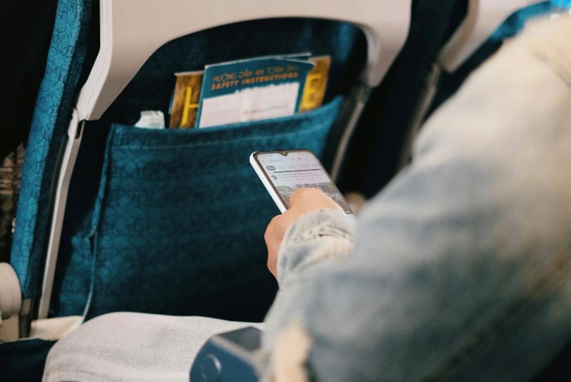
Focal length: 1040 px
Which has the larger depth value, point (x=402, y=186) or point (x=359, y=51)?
It's point (x=359, y=51).
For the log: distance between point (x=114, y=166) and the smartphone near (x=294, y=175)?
roughly 7.3 in
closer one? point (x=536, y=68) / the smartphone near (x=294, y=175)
That would be point (x=536, y=68).
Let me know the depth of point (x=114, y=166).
Close to 42.3 in.
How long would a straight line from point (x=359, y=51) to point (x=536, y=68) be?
About 21.9 in, straight-line.
